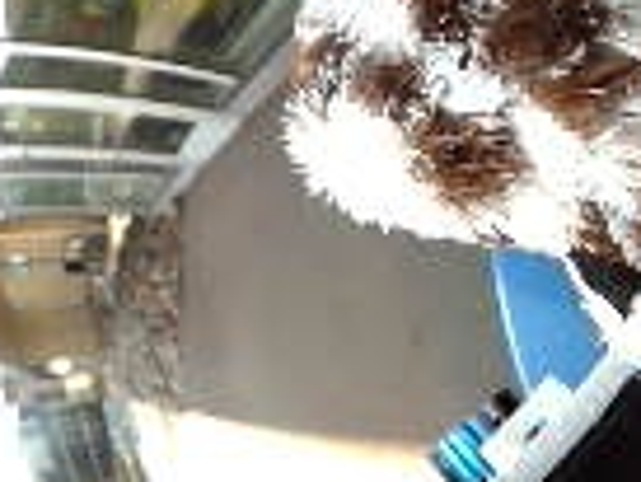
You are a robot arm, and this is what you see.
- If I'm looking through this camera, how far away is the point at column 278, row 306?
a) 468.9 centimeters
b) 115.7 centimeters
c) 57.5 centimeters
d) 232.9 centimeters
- d
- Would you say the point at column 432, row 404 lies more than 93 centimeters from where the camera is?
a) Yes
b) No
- a
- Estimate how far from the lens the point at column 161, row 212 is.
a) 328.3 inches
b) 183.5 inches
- b
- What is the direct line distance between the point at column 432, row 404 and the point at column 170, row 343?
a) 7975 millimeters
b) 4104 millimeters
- b
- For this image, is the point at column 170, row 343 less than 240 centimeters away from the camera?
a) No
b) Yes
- a
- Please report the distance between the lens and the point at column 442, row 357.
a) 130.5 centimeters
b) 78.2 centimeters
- a
